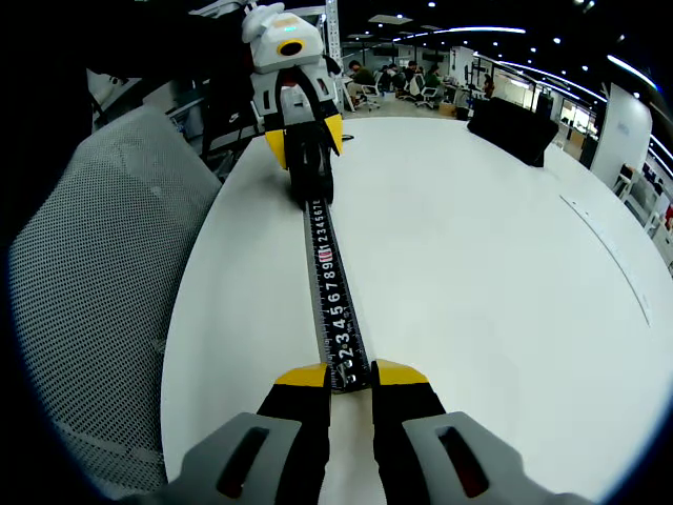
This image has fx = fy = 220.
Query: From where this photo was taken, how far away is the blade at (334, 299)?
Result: It's about 148 millimeters away.
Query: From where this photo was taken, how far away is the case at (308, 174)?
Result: It's about 208 millimeters away.
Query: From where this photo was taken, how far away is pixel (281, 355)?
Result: It's about 134 millimeters away.
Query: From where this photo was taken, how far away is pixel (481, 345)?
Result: It's about 125 millimeters away.
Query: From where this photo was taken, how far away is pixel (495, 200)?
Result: It's about 237 millimeters away.
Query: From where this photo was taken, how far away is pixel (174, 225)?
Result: It's about 215 millimeters away.
